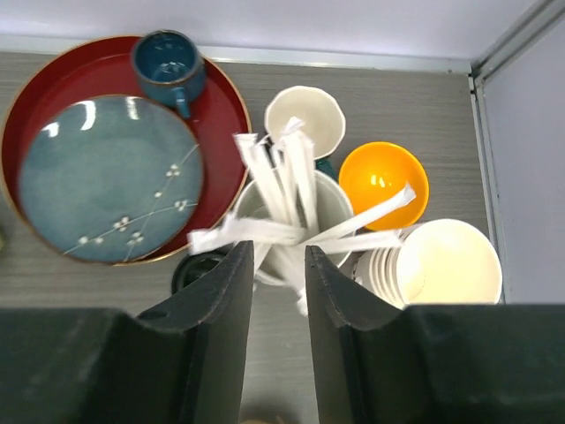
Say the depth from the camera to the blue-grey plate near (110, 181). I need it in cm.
42 cm
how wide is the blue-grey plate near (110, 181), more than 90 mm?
yes
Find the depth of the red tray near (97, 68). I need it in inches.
18 in
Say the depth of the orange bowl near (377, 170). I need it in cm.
44 cm
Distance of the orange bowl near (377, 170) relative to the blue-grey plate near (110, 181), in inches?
13 in
